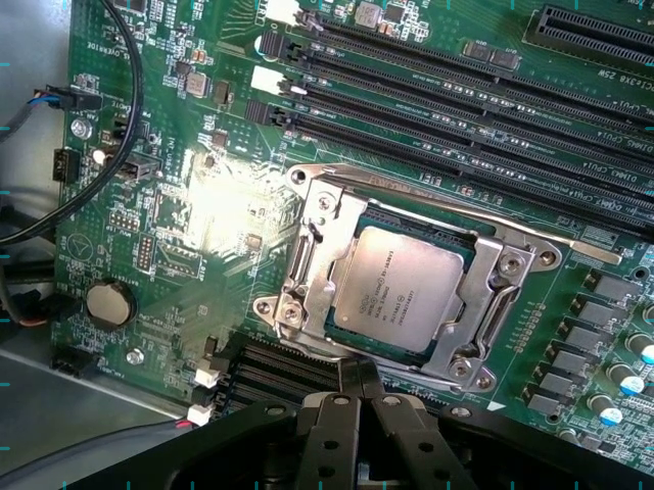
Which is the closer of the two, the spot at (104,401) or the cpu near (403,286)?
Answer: cpu near (403,286)
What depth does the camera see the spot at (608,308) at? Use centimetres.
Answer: 13.8
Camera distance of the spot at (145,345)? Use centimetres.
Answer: 18.2
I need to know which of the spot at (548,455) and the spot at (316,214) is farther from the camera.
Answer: spot at (316,214)
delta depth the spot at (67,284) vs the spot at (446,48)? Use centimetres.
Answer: 5.1
